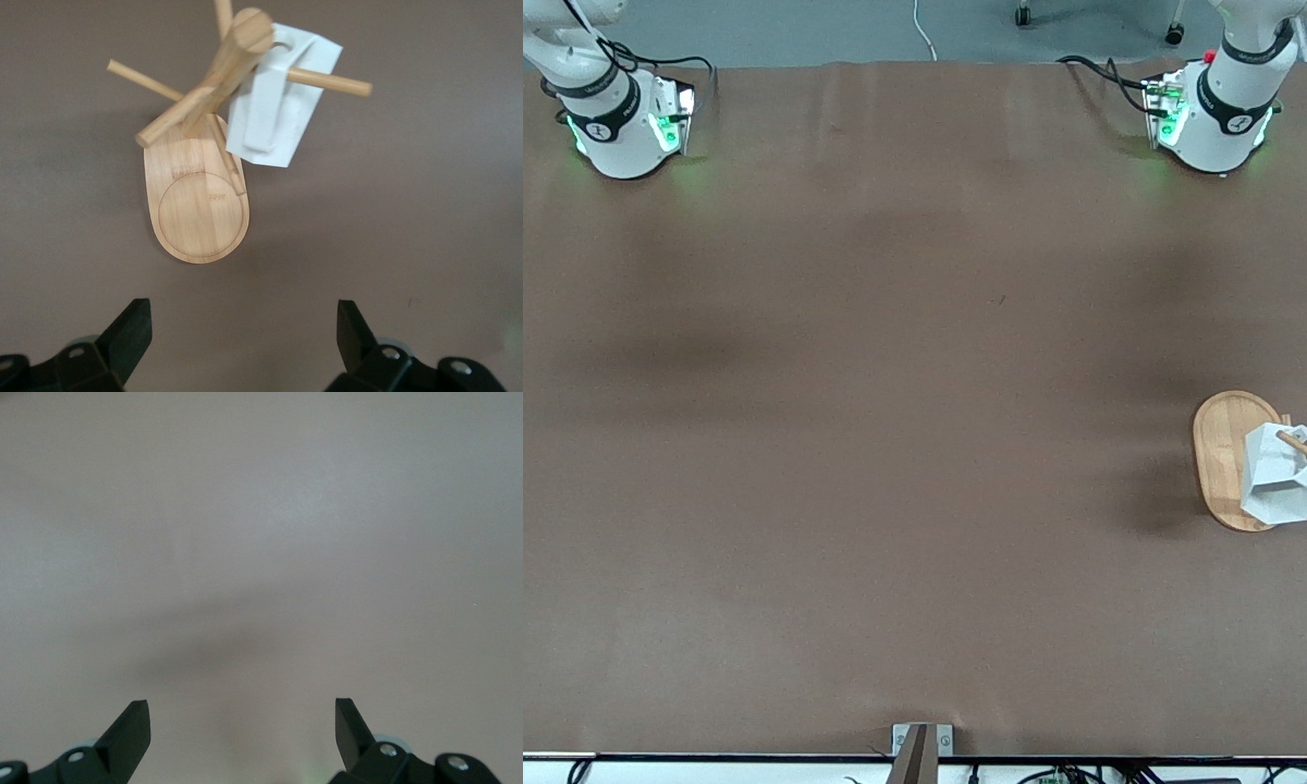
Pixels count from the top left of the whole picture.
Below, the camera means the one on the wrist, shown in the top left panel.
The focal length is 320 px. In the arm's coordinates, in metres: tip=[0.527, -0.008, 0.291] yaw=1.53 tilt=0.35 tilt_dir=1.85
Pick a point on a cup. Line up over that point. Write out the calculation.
Cup: at (279, 107)
Spot straight below the gripper: (188, 249)
Error right in the image ≈ 0.040 m
Error up in the image ≈ 0.128 m
Image right, in the arm's axes = (cos(yaw), sin(yaw)) = (cos(1.53), sin(1.53)) = (0.041, 0.999)
Image up, in the arm's axes = (-sin(yaw), cos(yaw)) = (-0.999, 0.041)
Move = error right · image right + error up · image up = 0.040 · (0.041, 0.999) + 0.128 · (-0.999, 0.041) = (-0.126, 0.045) m
Target = tip + move = (0.527, -0.008) + (-0.126, 0.045) = (0.401, 0.037) m
Distance to move = √((-0.126)² + 0.045²) = 0.134 m
Lined up before moving (within 0.02 m)? 0.134 ≥ 0.02, so no
